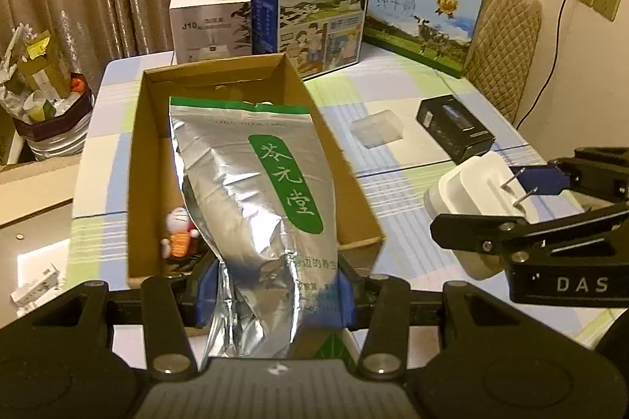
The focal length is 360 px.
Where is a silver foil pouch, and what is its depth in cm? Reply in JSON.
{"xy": [253, 169], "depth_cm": 14.6}
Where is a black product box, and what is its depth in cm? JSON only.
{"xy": [445, 117], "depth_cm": 55.2}
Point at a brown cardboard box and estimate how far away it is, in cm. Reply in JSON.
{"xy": [258, 78], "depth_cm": 52.2}
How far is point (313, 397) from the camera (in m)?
0.05
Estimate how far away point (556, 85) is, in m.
0.88
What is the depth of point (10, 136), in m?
1.02
